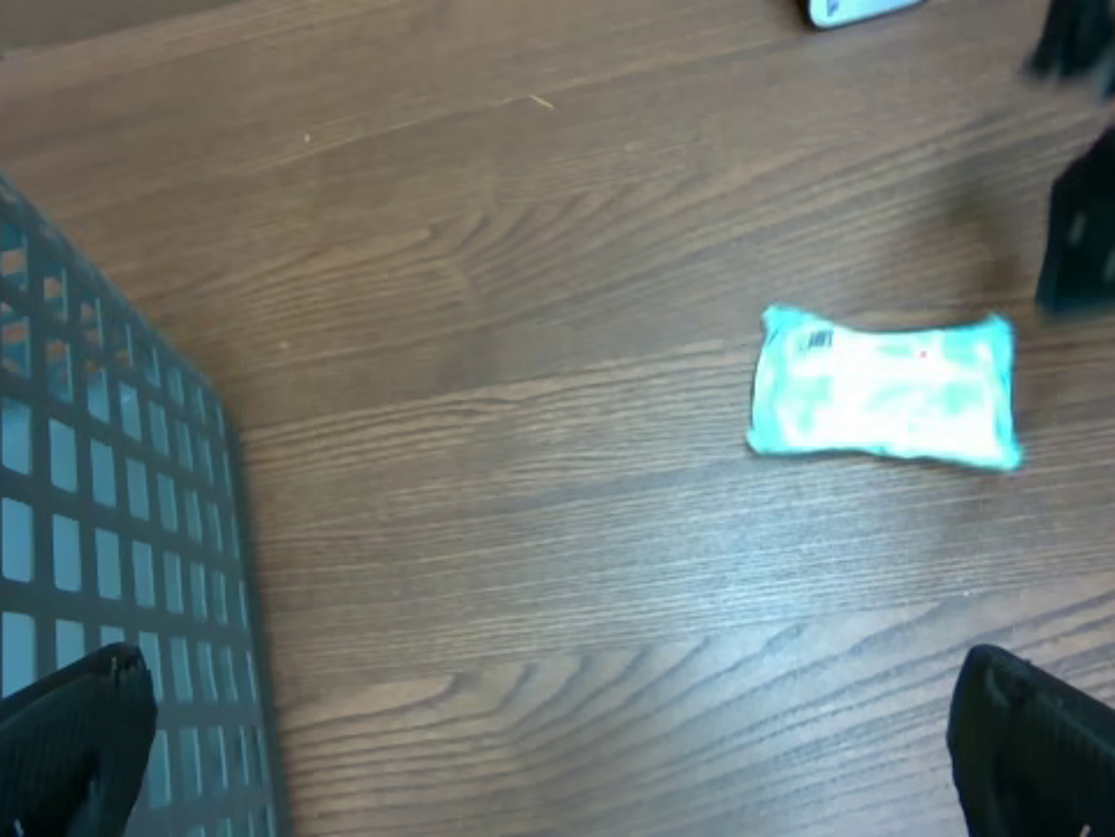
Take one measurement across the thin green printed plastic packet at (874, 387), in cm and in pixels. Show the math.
Actual span ≈ 13.2 cm
Edges: (756, 382), (1008, 393)
Span in pixels = sqrt((1008 - 756)^2 + (393 - 382)^2) = 252 px
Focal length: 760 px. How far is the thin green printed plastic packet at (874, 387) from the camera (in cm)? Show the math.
Distance from the camera = focal length * actual span / span in pixels = 760 * 13.2 / 252 = 39.8 cm
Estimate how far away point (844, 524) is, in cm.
39.9
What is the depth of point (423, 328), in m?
0.476
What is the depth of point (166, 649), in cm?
29.7
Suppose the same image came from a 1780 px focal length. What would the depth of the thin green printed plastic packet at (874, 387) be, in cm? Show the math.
Distance from the camera = focal length * actual span / span in pixels = 1780 * 13.2 / 252 = 93.2 cm
